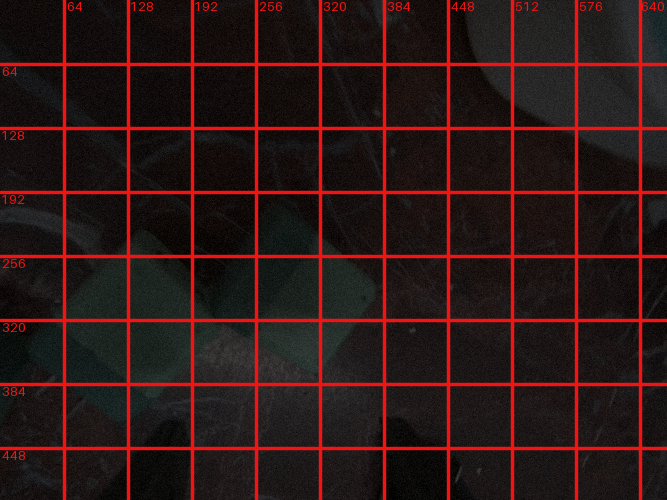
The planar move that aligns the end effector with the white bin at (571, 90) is 9 centimetres right and 8 centimetres up.
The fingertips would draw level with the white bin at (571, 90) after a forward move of 5 centimetres.
